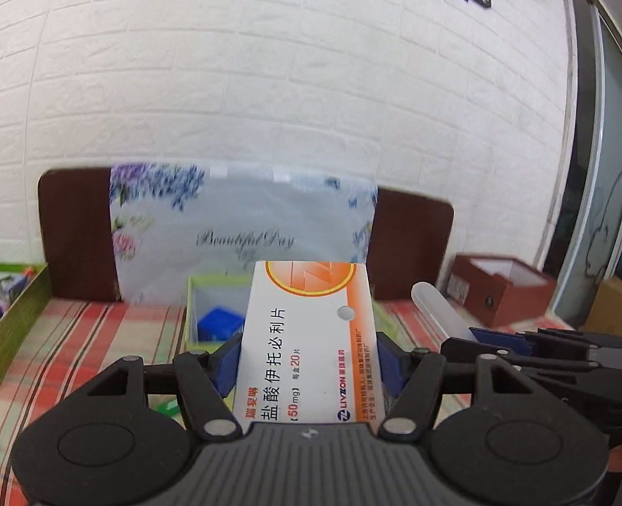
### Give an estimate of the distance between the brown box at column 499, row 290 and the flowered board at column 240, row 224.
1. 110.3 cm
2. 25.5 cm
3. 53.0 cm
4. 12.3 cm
3.

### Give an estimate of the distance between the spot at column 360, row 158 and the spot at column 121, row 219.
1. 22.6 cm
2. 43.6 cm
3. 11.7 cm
2.

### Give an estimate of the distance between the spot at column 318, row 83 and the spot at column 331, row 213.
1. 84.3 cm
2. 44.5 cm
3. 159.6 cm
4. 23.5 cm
4.

